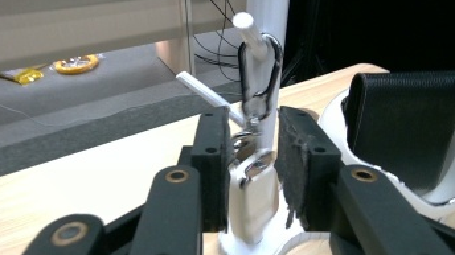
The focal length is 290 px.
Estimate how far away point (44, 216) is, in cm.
26.5
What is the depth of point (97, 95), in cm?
159.2
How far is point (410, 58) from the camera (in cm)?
101.8
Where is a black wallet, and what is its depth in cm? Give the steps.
Pixel: (402, 106)
Edges: (341, 105), (451, 134)
Apparent size = √((451 − 341)² + (134 − 105)²) = 114 px
Physical size ≈ 9.6 cm
Depth = focal length × physical size ÷ apparent size = 290 × 9.6 ÷ 114 = 24.4 cm
